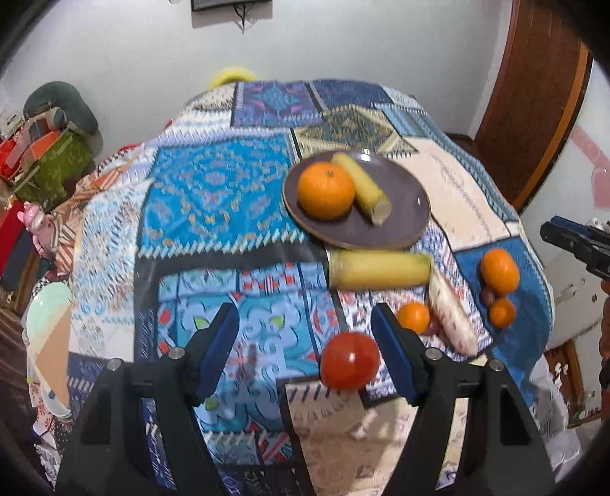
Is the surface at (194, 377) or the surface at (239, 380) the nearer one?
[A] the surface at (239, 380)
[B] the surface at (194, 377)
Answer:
B
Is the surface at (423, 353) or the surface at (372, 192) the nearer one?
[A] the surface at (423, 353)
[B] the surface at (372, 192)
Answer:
A
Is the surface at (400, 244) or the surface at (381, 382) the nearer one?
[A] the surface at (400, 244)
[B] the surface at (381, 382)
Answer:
B
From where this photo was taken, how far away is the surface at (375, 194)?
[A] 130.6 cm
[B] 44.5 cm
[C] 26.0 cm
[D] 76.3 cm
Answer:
C
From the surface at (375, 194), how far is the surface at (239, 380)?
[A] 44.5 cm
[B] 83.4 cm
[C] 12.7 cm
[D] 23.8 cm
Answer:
D
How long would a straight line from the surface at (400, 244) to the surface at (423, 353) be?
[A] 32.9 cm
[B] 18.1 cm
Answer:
B
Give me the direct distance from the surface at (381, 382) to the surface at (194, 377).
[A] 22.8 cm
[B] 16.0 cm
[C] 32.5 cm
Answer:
B
